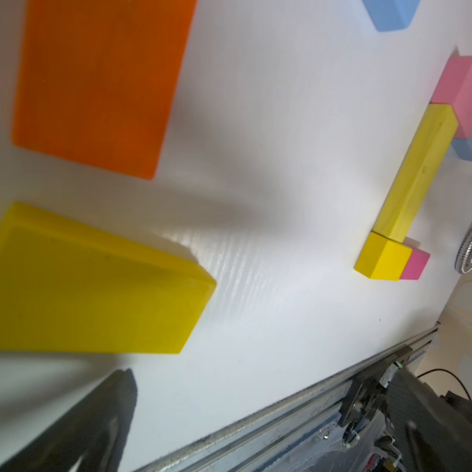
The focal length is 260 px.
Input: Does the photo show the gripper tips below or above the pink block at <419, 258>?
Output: below
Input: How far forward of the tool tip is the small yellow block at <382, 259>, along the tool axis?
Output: around 10.1 centimeters
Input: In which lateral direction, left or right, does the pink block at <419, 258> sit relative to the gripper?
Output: right
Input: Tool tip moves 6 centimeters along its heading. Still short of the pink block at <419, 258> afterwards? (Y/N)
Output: Y
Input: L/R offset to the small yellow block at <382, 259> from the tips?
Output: right: 8.7 centimeters
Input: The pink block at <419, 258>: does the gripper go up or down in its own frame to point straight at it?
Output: down
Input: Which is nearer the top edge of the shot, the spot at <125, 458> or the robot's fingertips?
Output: the robot's fingertips
